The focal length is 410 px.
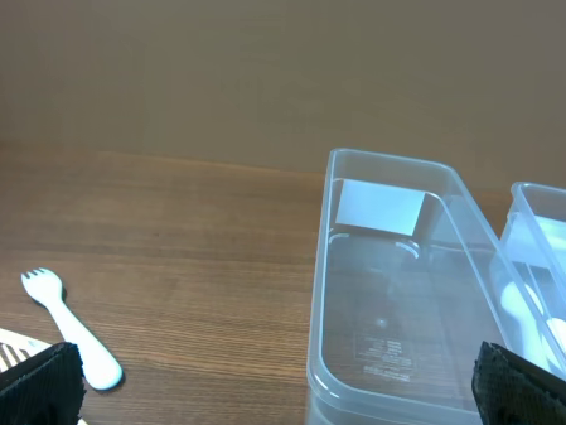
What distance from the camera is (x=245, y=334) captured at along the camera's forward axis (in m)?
0.327

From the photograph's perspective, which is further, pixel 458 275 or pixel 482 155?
pixel 482 155

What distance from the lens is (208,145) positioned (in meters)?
0.613

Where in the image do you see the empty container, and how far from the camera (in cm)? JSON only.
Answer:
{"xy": [406, 367], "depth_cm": 31.4}

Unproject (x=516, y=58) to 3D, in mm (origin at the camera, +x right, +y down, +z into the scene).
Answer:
(309, -204, 542)

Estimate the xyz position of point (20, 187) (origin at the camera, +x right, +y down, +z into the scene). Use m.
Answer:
(-0.320, -0.031, 0.495)

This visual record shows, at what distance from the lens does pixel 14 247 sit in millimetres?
391

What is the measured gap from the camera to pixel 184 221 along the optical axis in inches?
18.34

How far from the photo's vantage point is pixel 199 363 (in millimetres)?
298

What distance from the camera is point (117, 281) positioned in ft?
1.199

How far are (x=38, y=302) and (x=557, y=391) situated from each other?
0.363 m

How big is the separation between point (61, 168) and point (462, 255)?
20.04 inches

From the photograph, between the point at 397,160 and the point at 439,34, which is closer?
the point at 397,160

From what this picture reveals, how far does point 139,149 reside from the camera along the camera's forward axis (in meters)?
0.618

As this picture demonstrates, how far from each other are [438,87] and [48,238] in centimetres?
51.5

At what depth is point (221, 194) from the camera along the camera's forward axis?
53.1 cm

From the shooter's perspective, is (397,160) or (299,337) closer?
(299,337)

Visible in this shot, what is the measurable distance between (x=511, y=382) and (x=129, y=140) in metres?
0.615
